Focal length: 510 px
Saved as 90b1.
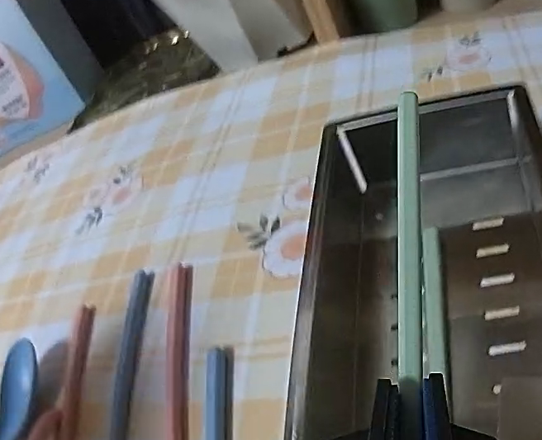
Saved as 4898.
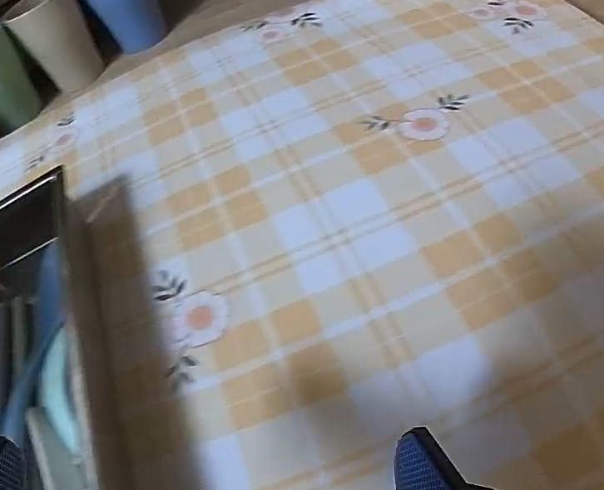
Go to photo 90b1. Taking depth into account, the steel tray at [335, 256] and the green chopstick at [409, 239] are 7 cm apart.
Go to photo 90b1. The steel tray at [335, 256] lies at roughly 20 cm from the camera.
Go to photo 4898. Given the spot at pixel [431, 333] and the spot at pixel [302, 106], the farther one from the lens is the spot at pixel [302, 106].
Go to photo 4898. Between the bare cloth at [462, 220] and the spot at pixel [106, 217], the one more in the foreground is the bare cloth at [462, 220].
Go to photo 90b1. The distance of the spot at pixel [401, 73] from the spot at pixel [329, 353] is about 22 cm.
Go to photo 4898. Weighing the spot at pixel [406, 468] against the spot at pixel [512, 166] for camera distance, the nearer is the spot at pixel [406, 468].
